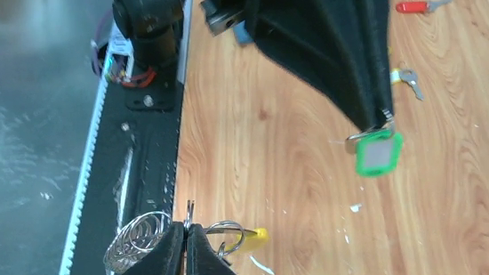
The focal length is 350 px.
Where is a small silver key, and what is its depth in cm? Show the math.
Location: (409, 76)
Edge pixels: (403, 70), (422, 92)
Apparent size = sqrt((422 - 403)^2 + (92 - 70)^2) = 29 px
Physical size ≈ 4.3 cm
Distance from the camera = focal length * physical size / apparent size = 350 * 4.3 / 29 = 51.9 cm
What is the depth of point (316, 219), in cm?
42.2
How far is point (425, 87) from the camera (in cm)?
48.5
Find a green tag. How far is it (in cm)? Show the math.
Location: (379, 149)
Edge pixels: (356, 153), (399, 153)
Apparent size = 399 - 356 = 43 px
Physical size ≈ 2.2 cm
Distance from the camera = focal length * physical size / apparent size = 350 * 2.2 / 43 = 17.9 cm
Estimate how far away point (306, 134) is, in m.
0.469
